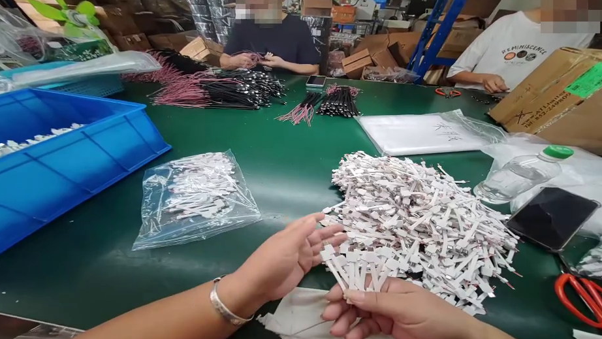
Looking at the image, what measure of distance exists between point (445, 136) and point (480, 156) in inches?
4.38

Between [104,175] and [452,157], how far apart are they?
0.778 metres

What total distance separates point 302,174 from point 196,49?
2638 mm

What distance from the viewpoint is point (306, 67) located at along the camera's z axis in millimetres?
1055

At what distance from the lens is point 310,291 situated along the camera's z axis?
24.6 cm

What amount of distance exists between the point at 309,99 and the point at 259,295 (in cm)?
77.1

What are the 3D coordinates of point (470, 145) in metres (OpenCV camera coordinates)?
(0.433, -0.079, 0.510)

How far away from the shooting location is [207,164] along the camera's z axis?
1.427 ft

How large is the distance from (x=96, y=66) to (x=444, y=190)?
1.025 m

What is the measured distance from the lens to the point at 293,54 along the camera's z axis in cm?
109.2

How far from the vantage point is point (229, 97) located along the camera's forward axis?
720 millimetres

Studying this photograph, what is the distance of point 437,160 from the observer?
1.659ft

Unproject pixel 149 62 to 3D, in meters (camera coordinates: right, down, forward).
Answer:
(-0.479, -0.447, 0.693)

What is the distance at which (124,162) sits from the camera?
1.374 ft

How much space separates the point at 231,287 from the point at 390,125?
0.623 meters

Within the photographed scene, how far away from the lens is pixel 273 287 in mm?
190

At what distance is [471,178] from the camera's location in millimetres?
447

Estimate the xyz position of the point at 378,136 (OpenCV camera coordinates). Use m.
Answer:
(0.213, -0.119, 0.561)
